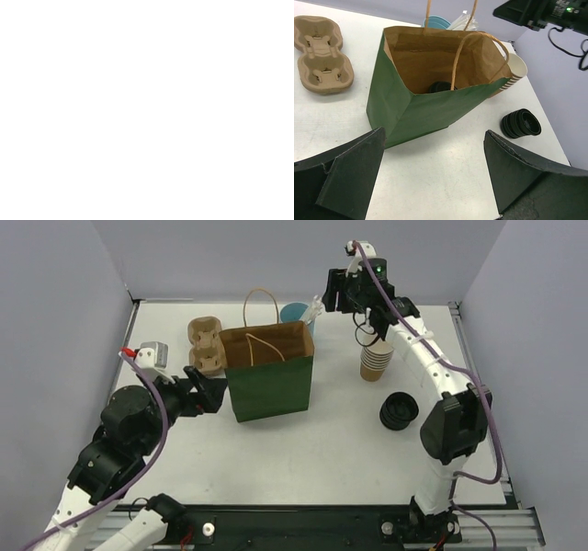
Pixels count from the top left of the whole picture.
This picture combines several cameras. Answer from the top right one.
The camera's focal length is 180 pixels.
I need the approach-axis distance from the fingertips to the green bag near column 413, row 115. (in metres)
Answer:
Roughly 0.096 m
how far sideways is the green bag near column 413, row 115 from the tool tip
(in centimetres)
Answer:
Left: 3.8 cm
